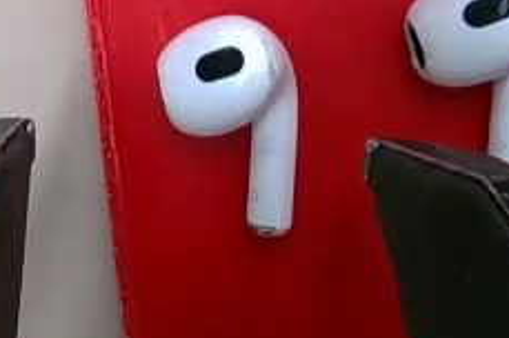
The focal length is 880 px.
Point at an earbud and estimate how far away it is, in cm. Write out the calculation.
Position in the image: (227, 72)
Endpoints: (186, 29), (295, 172)
Size in the image = sqrt((295 - 186)^2 + (172 - 29)^2) = 180 px
Real size ≈ 2.3 cm
Distance from the camera = focal length * real size / size in the image = 880 * 2.3 / 180 = 11.2 cm
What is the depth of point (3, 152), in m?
0.102
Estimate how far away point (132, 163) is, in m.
0.119
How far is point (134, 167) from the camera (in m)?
0.119
